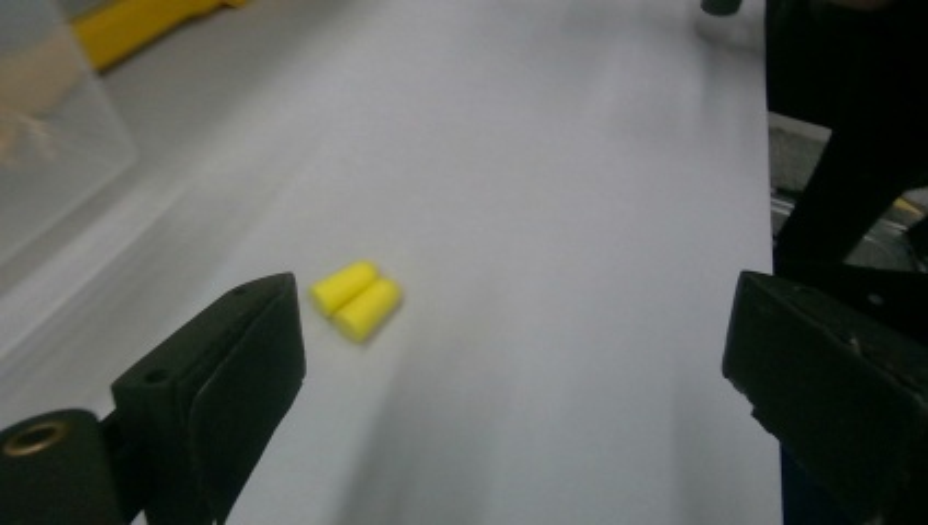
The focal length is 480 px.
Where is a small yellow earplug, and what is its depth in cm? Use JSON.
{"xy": [360, 318], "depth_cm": 15.5}
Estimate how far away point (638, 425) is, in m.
0.157
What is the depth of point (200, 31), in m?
0.254
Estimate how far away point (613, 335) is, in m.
0.176
